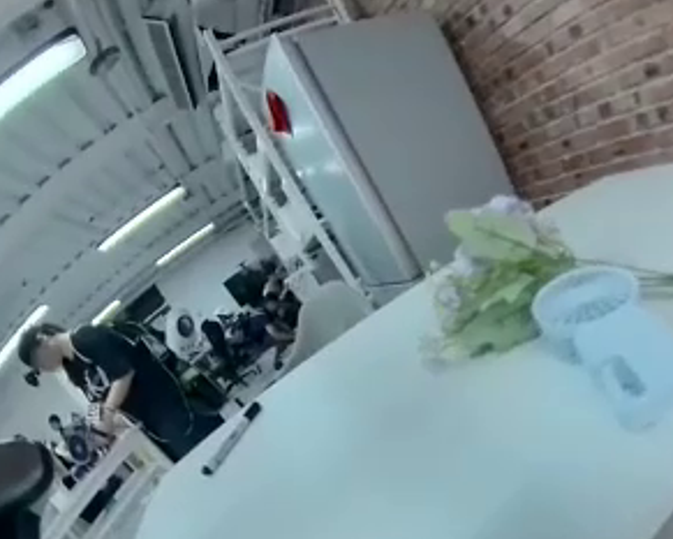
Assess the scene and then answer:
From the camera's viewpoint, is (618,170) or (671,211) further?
(618,170)

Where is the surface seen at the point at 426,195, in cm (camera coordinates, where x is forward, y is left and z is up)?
(114.8, -27.6, 24.7)

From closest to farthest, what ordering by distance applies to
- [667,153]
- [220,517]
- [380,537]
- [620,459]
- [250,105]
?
[620,459]
[380,537]
[220,517]
[667,153]
[250,105]

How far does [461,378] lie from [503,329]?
0.05 meters

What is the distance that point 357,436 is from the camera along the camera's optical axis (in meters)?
0.29

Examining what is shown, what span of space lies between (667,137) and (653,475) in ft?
3.27

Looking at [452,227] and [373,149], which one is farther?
[373,149]

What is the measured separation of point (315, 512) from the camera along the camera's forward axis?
0.23 meters

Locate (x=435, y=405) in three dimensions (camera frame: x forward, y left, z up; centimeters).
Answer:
(25.1, -7.2, -10.5)

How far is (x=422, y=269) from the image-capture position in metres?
1.13

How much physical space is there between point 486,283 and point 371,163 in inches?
36.33

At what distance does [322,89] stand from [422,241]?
0.55m

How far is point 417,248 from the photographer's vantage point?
44.52 inches

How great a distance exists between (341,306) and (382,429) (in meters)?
1.04

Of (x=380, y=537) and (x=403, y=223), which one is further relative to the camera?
(x=403, y=223)

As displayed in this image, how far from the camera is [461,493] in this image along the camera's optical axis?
15.3cm

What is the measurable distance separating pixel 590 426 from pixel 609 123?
1049 mm

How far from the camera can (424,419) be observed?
0.797ft

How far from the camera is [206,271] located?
5.73 meters

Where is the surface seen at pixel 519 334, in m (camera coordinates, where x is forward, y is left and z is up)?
(0.252, -0.143, -0.048)

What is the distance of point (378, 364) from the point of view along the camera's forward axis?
0.42 metres

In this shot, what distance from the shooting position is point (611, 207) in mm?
481

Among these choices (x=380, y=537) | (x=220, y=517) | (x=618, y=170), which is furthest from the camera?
(x=618, y=170)
